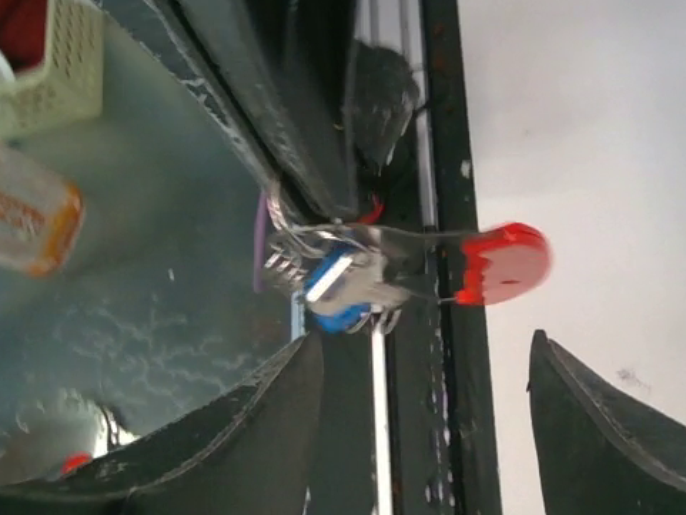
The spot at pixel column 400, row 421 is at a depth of 0.48 metres.
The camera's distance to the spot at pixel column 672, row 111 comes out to 0.49 metres.
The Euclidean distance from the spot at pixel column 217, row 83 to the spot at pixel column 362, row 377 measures 0.39 metres.
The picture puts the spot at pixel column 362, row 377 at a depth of 0.50 metres.
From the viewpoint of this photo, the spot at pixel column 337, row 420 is 0.50 metres away.
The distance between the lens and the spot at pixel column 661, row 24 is 0.52 metres.
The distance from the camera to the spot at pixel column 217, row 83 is 0.14 metres.
